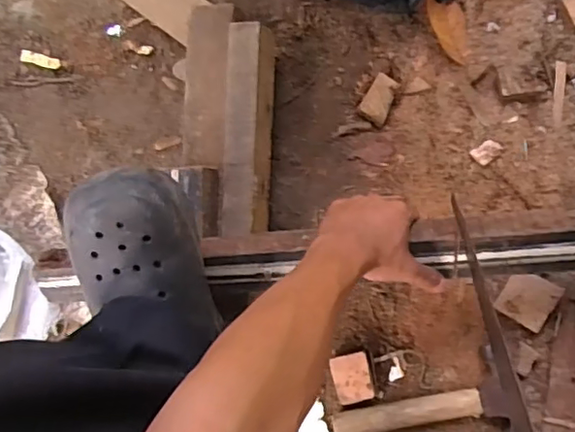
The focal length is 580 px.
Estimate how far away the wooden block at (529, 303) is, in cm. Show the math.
Opposite edges: (505, 283), (553, 311)
Physical size: about 6.4 cm
Apparent size = sqrt((553 - 505)^2 + (311 - 283)^2) = 56 px
Distance = focal length * physical size / apparent size = 580 * 6.4 / 56 = 66.3 cm
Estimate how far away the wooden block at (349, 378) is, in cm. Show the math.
Opposite edges: (345, 354), (356, 403)
Physical size: about 6.0 cm
Apparent size = sqrt((356 - 345)^2 + (403 - 354)^2) = 50 px
Distance = focal length * physical size / apparent size = 580 * 6.0 / 50 = 69.6 cm
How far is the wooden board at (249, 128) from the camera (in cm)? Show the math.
Opposite edges: (252, 21), (243, 234)
Physical size: about 24.6 cm
Apparent size = sqrt((252 - 243)^2 + (234 - 21)^2) = 213 px
Distance = focal length * physical size / apparent size = 580 * 24.6 / 213 = 67.0 cm
